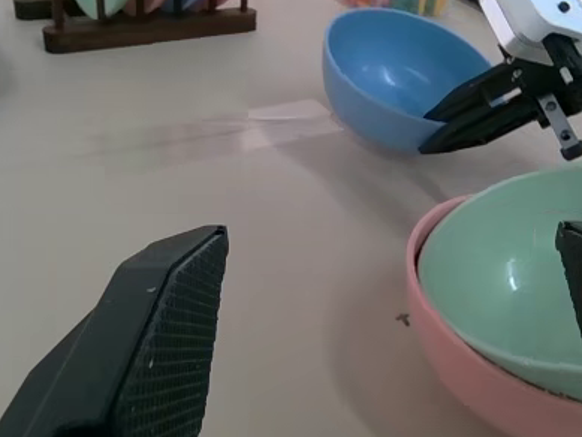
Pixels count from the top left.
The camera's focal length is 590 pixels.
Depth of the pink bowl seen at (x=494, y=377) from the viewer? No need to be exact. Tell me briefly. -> The pink bowl seen at (x=494, y=377) sits about 196 millimeters away.
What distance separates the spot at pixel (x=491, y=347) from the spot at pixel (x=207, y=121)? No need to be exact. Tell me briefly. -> Approximately 310 millimeters.
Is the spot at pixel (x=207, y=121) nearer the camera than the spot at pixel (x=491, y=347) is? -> no
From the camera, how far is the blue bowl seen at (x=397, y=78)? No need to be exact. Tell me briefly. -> Close to 447 millimeters.
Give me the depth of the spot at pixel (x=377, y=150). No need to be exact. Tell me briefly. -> 425 millimeters from the camera.
